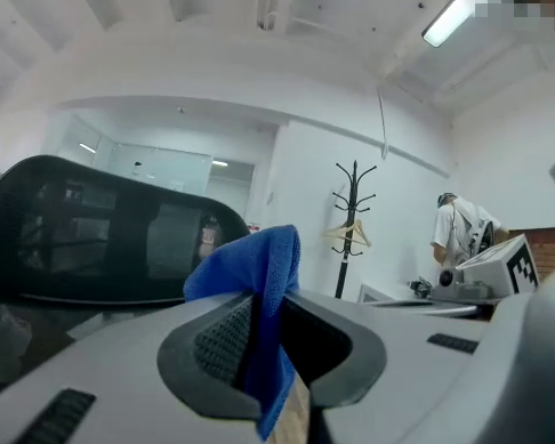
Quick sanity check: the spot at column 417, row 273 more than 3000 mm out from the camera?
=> no
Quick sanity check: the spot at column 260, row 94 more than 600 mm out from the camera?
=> yes
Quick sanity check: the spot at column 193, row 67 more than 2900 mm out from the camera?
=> no
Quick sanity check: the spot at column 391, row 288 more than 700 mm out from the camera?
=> yes
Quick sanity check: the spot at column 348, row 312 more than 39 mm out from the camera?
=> yes
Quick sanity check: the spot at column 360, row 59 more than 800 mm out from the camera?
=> yes
